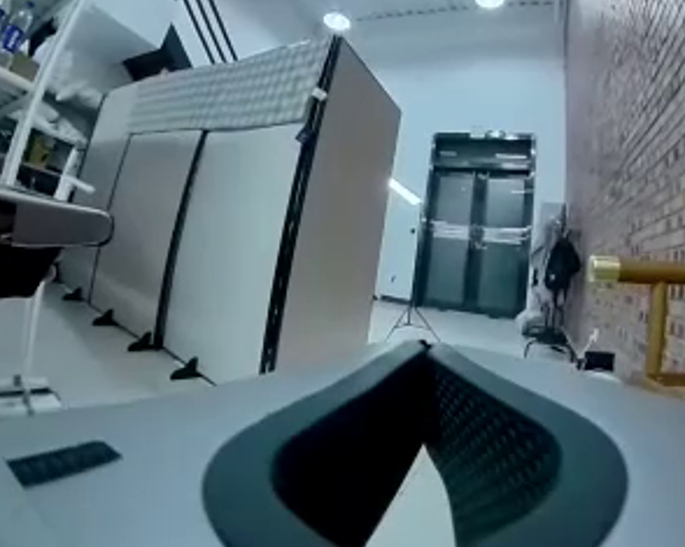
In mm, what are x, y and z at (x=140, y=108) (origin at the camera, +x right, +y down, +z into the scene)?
(-1632, -1165, 2465)

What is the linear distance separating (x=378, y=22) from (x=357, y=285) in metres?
6.669

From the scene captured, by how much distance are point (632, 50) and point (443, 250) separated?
4.708 meters

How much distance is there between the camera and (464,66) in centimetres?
530.6

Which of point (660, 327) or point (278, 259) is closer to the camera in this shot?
point (660, 327)

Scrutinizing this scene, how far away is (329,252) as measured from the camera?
1793 mm

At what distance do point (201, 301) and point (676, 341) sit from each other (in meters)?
2.020

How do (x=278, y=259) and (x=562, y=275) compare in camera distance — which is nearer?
(x=278, y=259)

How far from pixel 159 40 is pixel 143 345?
3128mm

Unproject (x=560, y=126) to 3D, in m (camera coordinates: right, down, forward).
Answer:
(3.456, -2.224, 4.531)

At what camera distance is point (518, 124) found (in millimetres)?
4893

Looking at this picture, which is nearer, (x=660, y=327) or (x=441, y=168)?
(x=660, y=327)

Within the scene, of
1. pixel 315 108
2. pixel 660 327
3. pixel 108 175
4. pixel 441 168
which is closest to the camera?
pixel 660 327

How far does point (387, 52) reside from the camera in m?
6.077

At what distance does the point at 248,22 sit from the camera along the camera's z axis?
4961mm

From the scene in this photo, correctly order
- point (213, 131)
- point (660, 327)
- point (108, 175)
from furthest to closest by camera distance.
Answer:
point (108, 175)
point (213, 131)
point (660, 327)

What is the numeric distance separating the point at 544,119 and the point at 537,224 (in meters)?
1.860

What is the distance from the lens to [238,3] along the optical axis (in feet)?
15.426

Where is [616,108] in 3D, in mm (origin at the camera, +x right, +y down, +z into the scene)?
(1633, -920, 1523)

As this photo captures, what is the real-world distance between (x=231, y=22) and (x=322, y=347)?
17.726ft

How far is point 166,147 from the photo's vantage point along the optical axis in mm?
2193

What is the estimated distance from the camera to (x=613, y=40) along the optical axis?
1.393 metres

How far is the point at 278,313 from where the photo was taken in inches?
62.33
